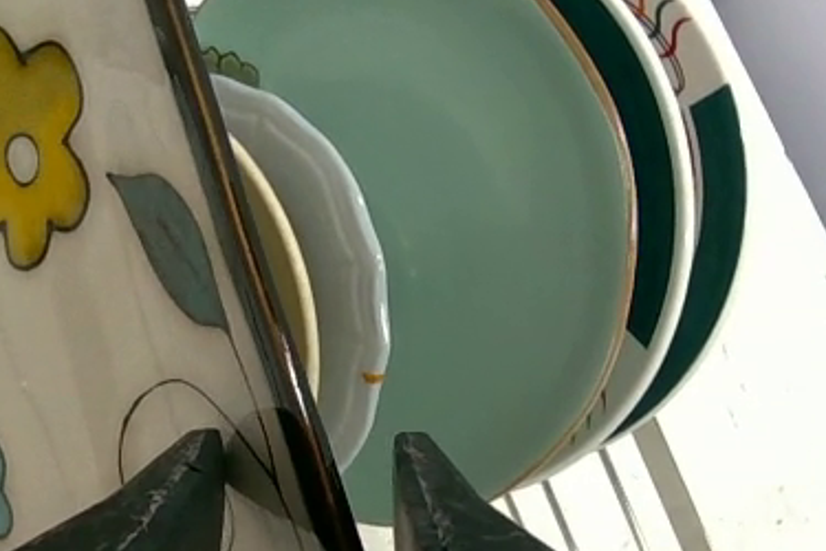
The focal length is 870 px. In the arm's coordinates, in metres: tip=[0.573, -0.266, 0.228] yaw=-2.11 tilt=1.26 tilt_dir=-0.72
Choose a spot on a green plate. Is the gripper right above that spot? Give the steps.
Green plate: pixel (452, 89)
Spot straight below the gripper: (304, 449)
Error right in the image: about 0.069 m
Error up in the image: about 0.126 m
Image right, in the arm's axes = (cos(yaw), sin(yaw)) = (cos(-2.11), sin(-2.11)) = (-0.513, -0.858)
Image up, in the arm's axes = (-sin(yaw), cos(yaw)) = (0.858, -0.513)
Move = error right * image right + error up * image up = 0.069 * (-0.513, -0.858) + 0.126 * (0.858, -0.513) = (0.073, -0.124) m
New position = tip + move = (0.573, -0.266) + (0.073, -0.124) = (0.646, -0.390) m
Distance to move = sqrt(0.073^2 + (-0.124)^2) = 0.144 m
Lined up (within 0.02 m)? 0.144 >= 0.02, so no
